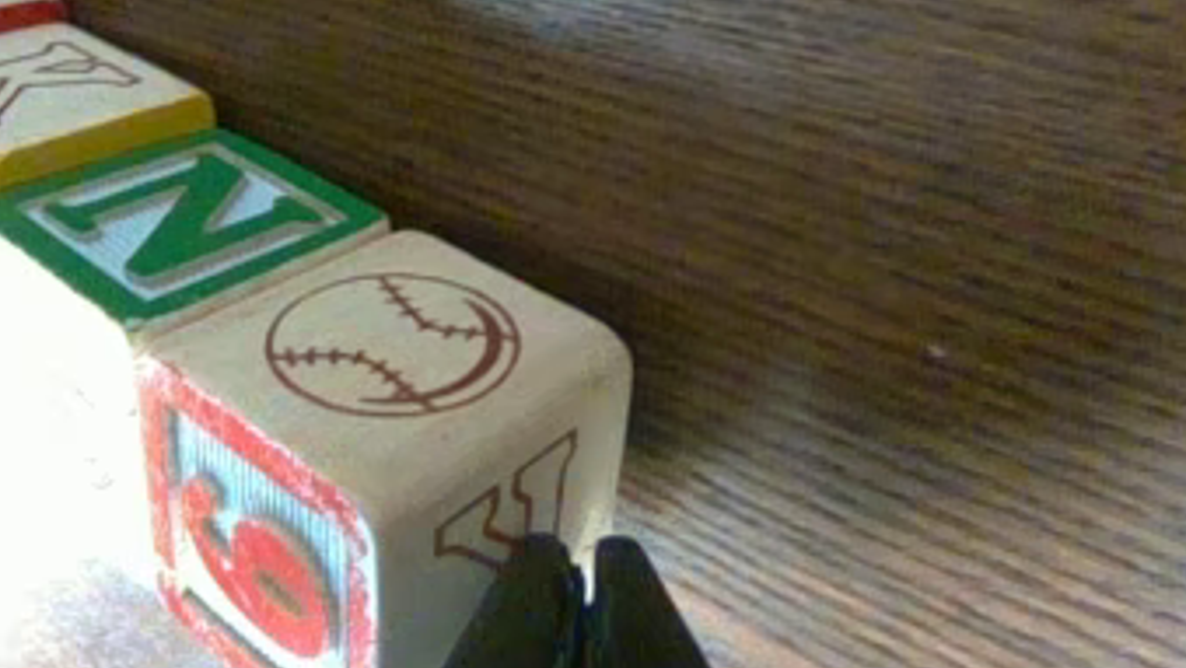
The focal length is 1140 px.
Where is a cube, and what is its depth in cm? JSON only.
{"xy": [383, 417], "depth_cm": 8.6}
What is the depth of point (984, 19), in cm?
7.7
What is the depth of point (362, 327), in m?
0.096
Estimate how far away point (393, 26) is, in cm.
11.1
